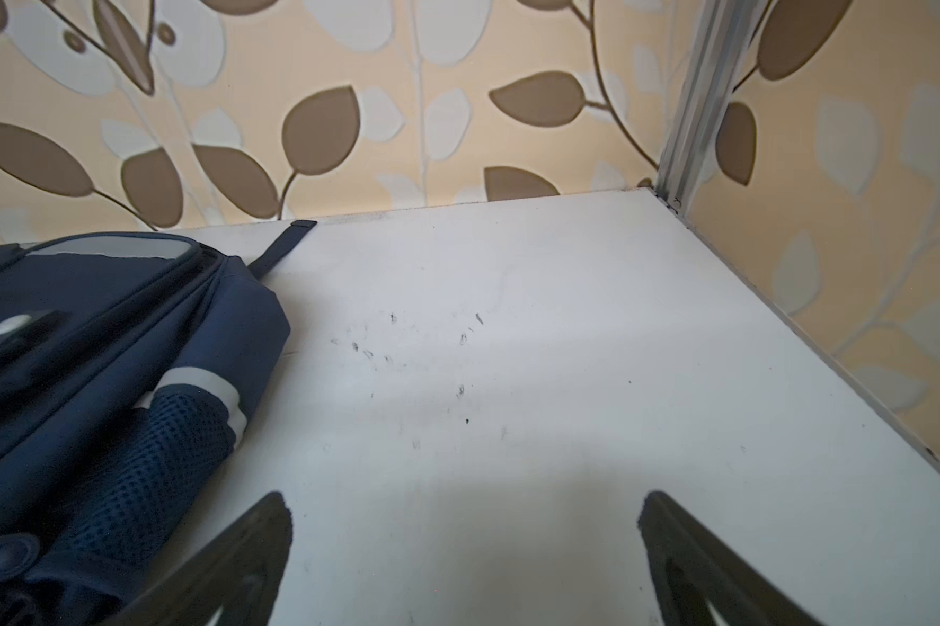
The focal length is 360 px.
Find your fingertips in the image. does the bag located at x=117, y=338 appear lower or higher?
higher

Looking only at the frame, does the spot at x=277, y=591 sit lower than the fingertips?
yes

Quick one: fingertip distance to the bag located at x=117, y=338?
0.217 meters

